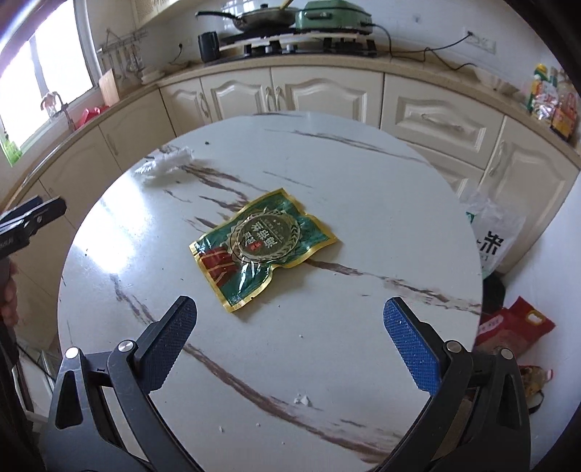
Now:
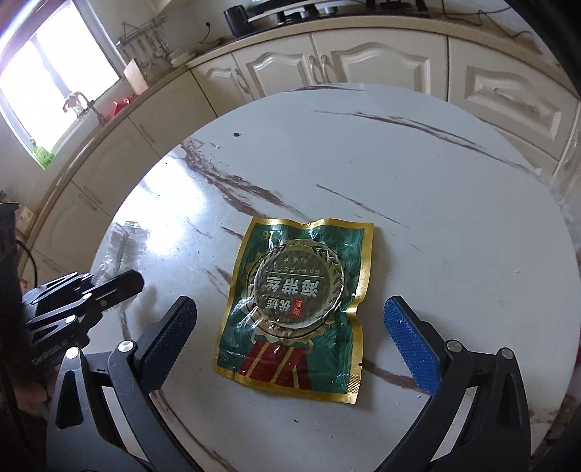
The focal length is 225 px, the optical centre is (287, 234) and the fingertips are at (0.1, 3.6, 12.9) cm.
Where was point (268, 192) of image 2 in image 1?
[231, 176]
